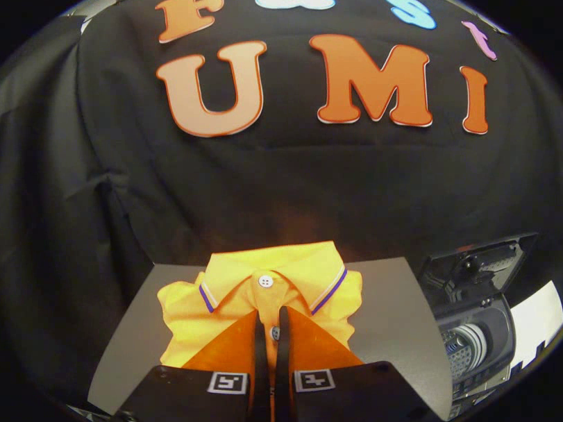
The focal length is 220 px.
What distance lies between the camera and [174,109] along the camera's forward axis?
0.553m

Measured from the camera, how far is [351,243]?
79.9 centimetres

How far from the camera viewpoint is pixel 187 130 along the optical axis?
0.593m

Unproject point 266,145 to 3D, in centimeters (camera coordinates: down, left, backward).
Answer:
(-21.6, 4.3, -61.8)

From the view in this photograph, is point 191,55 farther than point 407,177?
No

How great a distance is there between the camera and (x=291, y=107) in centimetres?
55.4

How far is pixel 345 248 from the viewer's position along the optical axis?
31.94 inches

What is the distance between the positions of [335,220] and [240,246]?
1.198 feet

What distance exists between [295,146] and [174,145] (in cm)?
37.7

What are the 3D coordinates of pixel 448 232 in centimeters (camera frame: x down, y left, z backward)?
(10.1, -74.1, -77.5)

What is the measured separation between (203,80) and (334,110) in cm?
38.8

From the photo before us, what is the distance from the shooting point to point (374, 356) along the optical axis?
0.177 meters

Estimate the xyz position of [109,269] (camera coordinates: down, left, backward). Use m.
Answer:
(0.247, 0.634, -0.614)

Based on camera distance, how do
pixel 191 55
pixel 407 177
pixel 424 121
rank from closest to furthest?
pixel 191 55, pixel 424 121, pixel 407 177

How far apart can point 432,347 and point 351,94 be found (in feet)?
2.160

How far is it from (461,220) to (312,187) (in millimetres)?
719

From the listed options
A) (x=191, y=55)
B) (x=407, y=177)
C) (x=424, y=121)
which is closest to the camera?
(x=191, y=55)

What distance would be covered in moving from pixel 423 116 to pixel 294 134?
1.412 feet

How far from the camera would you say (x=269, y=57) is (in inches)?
18.50

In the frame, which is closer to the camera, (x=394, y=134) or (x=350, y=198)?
(x=394, y=134)

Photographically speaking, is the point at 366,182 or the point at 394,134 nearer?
the point at 394,134

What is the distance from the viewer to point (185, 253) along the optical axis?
0.859 metres

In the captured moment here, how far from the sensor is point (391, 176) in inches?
25.85
